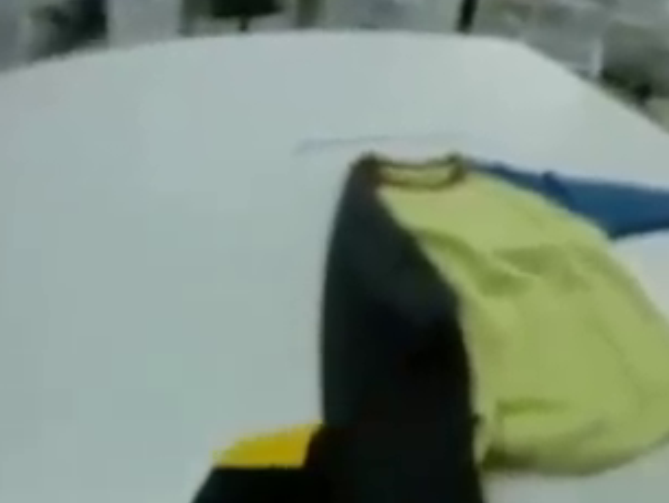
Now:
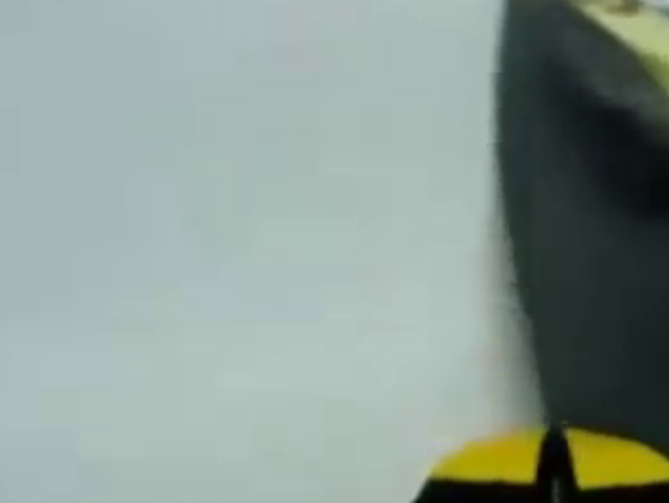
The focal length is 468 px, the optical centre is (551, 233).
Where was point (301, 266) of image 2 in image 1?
[190, 432]
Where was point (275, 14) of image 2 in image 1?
[172, 253]
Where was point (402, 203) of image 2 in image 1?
[242, 392]
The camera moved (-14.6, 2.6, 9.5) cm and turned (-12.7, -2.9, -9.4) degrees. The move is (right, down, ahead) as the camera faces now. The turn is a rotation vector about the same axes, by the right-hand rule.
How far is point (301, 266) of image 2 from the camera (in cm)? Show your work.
Same point in image 1: (190, 432)
Lens distortion: too large to triangulate
Depth by eye ≈ 14.6 cm
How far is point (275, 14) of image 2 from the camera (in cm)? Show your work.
Same point in image 1: (172, 253)
Lens distortion: too large to triangulate
Depth by eye ≈ 22.7 cm
